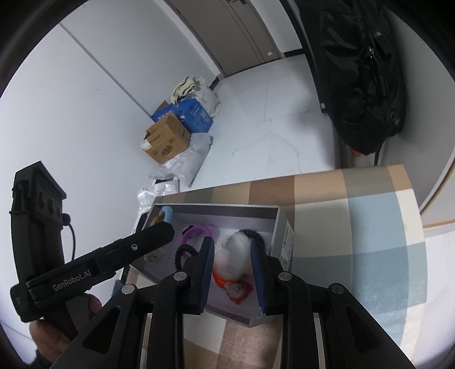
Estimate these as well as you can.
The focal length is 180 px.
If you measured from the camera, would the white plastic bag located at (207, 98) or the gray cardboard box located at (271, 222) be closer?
the gray cardboard box
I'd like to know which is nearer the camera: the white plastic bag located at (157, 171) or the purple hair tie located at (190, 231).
the purple hair tie
